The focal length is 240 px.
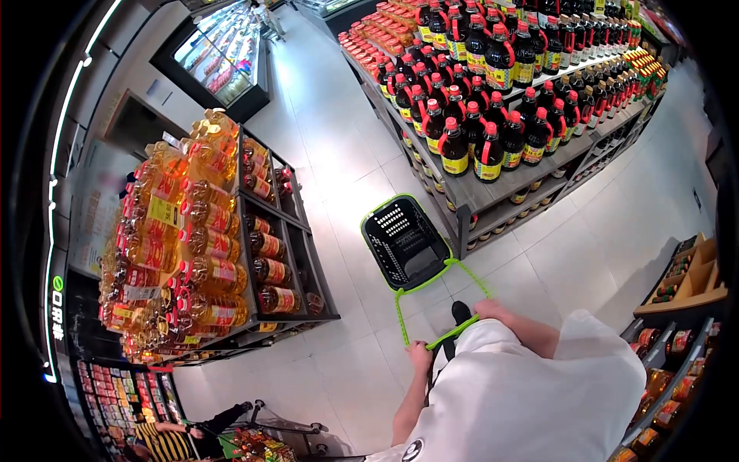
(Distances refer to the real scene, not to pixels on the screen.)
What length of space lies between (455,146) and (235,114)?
3745 millimetres

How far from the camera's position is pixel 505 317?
1.744ft

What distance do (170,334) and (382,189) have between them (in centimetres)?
188.5

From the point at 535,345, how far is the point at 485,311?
228 mm

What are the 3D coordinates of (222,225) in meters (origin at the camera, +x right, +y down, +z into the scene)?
(-0.817, -0.007, 1.067)

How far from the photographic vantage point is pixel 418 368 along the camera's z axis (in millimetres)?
622

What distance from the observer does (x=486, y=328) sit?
0.508 meters

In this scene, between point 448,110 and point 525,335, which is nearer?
point 525,335

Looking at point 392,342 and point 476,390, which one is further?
point 392,342

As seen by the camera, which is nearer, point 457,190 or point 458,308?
point 457,190

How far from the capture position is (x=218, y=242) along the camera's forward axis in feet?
3.198

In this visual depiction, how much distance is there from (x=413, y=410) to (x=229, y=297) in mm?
941

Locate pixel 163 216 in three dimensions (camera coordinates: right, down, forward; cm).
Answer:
(-107.7, -5.3, 83.1)

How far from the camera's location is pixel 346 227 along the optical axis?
6.349 feet

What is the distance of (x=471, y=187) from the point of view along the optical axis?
80.8 cm

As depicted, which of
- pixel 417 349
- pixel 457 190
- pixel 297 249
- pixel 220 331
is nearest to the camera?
pixel 417 349

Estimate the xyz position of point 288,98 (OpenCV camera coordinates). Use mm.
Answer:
(-1488, -2202, 3399)

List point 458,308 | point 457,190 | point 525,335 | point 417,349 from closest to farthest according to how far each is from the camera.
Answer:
point 525,335 < point 417,349 < point 457,190 < point 458,308

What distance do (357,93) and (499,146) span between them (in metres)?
2.488

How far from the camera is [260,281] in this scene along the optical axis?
1225mm

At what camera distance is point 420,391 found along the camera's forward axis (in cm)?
50.5

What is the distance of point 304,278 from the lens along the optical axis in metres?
1.646

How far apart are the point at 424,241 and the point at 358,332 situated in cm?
82.2
